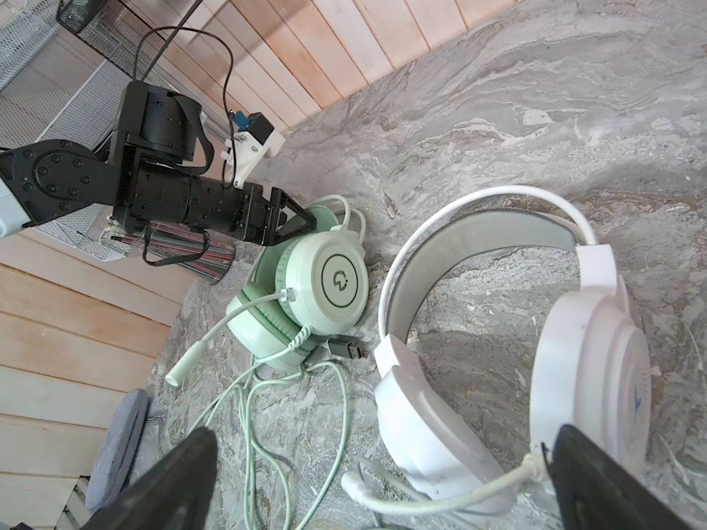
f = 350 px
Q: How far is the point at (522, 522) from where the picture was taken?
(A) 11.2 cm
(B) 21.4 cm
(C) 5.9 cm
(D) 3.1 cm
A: (B)
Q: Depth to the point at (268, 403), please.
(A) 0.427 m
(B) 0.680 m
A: (A)
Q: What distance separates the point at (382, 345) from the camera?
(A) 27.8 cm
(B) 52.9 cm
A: (A)
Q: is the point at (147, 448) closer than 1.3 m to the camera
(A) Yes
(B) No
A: (A)
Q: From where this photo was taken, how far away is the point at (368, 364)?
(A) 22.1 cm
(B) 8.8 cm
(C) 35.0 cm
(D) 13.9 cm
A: (C)
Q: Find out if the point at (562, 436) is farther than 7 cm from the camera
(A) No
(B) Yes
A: (B)
